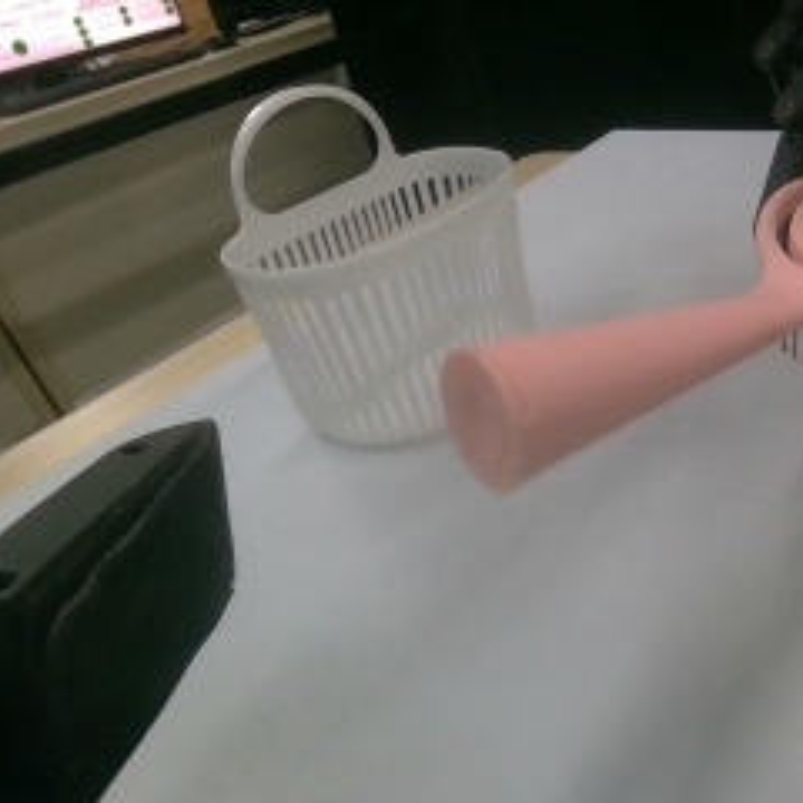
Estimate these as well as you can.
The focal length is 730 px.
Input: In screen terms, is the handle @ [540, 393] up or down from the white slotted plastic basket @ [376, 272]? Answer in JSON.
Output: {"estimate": "down"}
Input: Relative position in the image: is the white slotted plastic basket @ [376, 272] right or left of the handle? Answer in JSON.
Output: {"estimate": "left"}
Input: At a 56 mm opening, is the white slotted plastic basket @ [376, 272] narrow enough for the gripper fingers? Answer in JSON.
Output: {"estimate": false}
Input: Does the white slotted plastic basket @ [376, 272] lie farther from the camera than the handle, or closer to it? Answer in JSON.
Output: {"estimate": "farther"}
